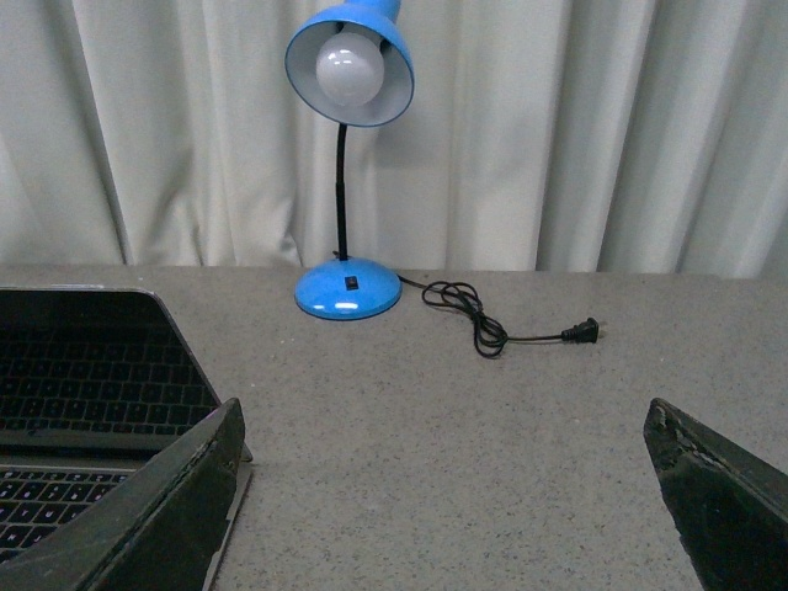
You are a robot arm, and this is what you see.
### Looking at the wrist feed, should the fingers be moved up or down to point at the blue desk lamp?
up

### how far in front of the tool tip is the blue desk lamp, along the approach
approx. 36.5 cm

